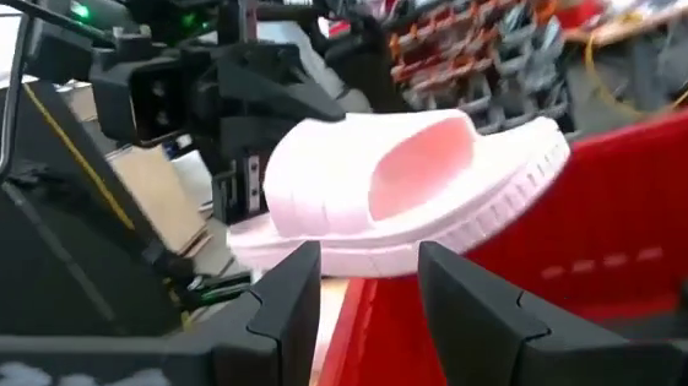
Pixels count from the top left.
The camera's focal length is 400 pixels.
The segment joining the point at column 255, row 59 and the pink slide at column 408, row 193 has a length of 5.1 inches.
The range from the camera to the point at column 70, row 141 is 83.9 inches.
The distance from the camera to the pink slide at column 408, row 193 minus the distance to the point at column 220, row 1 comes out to -2.4 inches.
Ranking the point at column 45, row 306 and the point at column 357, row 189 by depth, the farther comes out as the point at column 45, row 306.
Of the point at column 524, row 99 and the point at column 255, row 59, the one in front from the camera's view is the point at column 255, row 59.
